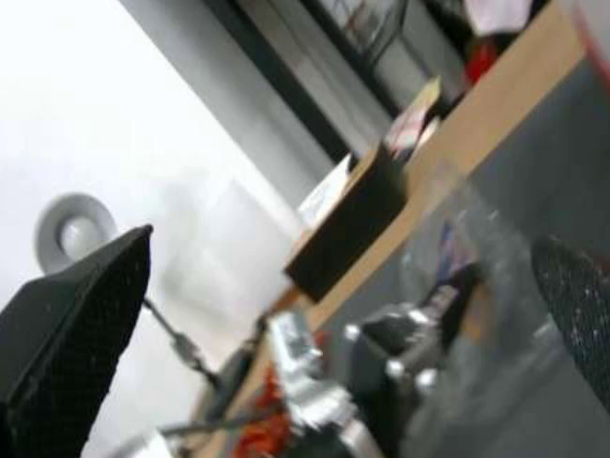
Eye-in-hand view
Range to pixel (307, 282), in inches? 31.3 inches
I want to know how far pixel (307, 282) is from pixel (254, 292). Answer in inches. 9.5 inches
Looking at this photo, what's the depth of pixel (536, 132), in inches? 19.2 inches
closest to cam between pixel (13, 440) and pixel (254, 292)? pixel (13, 440)
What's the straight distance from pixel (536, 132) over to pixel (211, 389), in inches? 31.1 inches
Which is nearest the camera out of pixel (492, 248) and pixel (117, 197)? pixel (492, 248)
